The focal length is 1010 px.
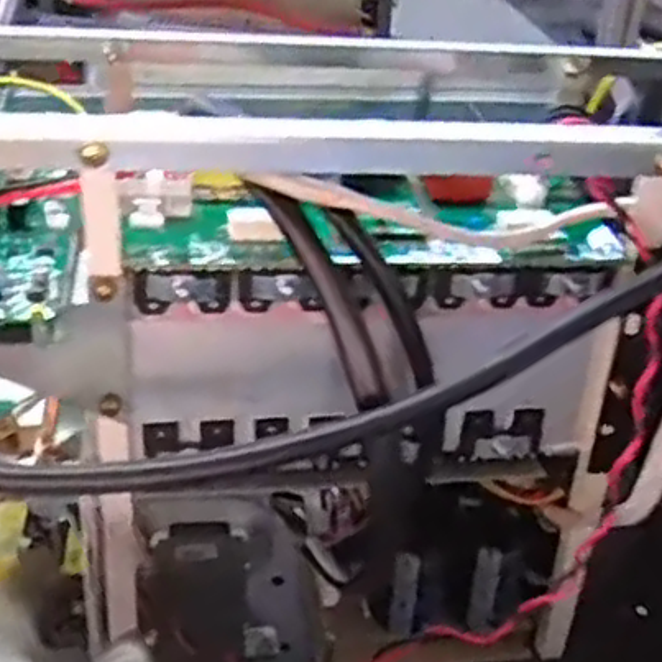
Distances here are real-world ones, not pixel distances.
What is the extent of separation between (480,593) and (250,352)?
7.20 inches

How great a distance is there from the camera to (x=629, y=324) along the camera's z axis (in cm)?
42.7

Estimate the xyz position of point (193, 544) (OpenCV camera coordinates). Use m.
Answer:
(-0.066, 0.103, 0.503)

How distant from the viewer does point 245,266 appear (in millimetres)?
394

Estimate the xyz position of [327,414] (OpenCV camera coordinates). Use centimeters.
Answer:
(-0.1, 3.6, 43.8)

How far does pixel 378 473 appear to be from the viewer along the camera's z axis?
0.39 m

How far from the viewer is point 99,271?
0.38 meters

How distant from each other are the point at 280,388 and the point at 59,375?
0.09 m

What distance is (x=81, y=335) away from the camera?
408 millimetres

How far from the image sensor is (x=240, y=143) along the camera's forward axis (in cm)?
36.9

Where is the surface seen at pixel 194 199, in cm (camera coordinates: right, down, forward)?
(-5.6, -5.5, 42.1)

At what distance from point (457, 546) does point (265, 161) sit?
0.858 ft

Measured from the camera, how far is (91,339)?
40.8cm

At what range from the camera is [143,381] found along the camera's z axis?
0.43 metres

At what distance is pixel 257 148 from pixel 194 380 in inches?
4.44

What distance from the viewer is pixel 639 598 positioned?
1.859 feet

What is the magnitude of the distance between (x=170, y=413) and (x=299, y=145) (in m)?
0.13
